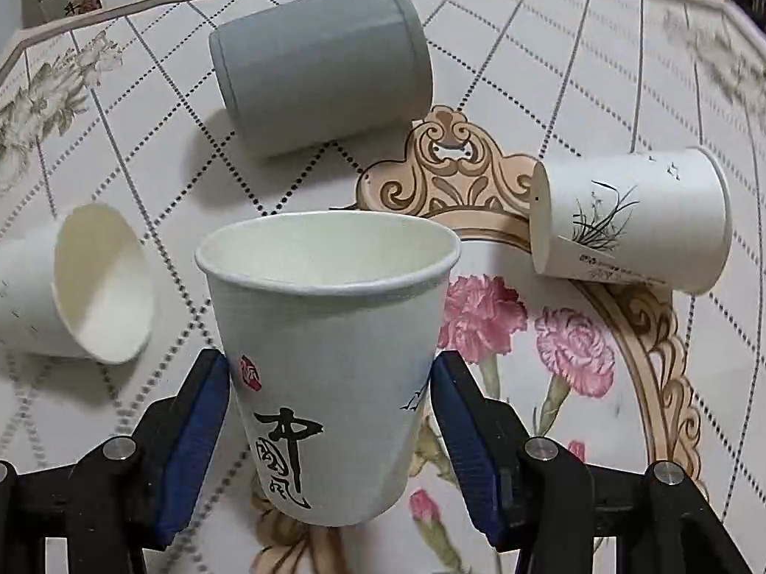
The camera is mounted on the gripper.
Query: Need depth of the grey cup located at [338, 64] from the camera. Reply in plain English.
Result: It's 19.9 centimeters away.
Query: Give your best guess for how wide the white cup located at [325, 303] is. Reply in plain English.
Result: About 5.1 centimeters, judging by the image.
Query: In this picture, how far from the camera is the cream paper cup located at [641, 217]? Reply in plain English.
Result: 15.3 centimeters from the camera.
